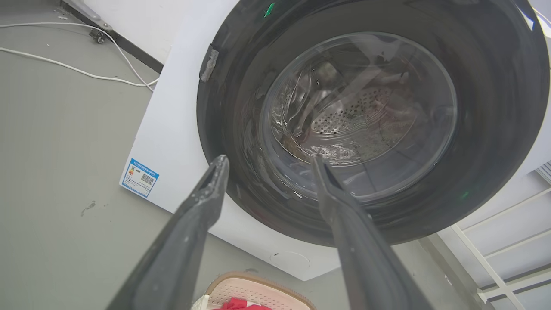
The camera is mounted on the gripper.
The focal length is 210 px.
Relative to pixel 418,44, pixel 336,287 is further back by 20 inches.
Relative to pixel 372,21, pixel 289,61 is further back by 2 inches.
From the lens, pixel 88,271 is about 16 inches away.
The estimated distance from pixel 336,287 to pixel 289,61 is 32 inches.
